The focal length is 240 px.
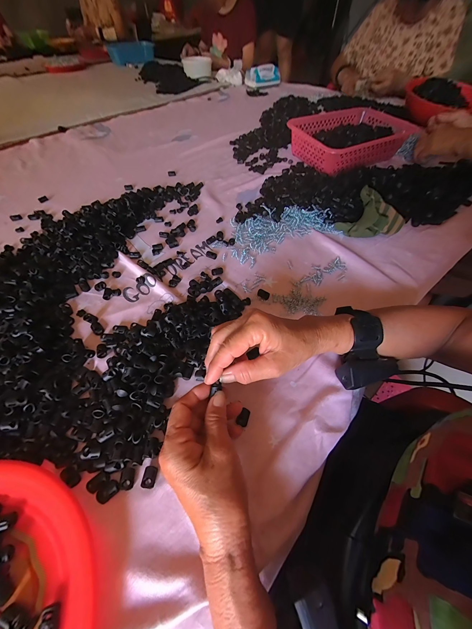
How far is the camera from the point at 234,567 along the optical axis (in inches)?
6.62

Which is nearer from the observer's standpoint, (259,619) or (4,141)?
(259,619)

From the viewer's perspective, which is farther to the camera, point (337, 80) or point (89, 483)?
point (337, 80)

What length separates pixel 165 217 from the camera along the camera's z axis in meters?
0.532

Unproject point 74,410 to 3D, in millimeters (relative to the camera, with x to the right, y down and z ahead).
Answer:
(-195, 116, 287)

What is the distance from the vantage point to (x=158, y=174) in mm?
627

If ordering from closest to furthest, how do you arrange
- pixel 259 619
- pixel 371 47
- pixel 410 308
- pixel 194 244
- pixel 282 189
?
pixel 259 619
pixel 410 308
pixel 194 244
pixel 282 189
pixel 371 47

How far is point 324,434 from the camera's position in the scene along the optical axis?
0.910 feet

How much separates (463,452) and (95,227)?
2.030 feet

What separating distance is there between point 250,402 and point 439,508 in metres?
0.182

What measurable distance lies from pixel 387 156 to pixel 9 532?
0.991 m

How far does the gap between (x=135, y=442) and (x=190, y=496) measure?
0.106 m

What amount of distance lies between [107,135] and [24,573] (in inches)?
41.20

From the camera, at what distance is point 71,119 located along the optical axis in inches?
32.35

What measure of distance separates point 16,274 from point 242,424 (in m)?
0.432

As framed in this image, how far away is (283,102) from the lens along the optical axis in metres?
0.875

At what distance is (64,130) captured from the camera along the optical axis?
0.797 m

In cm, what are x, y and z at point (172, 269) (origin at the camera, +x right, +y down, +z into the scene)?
(-11.7, -8.4, 44.1)

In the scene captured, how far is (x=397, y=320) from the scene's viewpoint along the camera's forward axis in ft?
0.983

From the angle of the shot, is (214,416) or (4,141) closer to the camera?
(214,416)

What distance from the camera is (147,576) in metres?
0.211

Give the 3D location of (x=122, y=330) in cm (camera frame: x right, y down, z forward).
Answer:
(-17.1, 2.4, 35.9)

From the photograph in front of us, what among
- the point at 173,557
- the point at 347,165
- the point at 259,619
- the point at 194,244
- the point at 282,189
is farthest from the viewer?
the point at 347,165
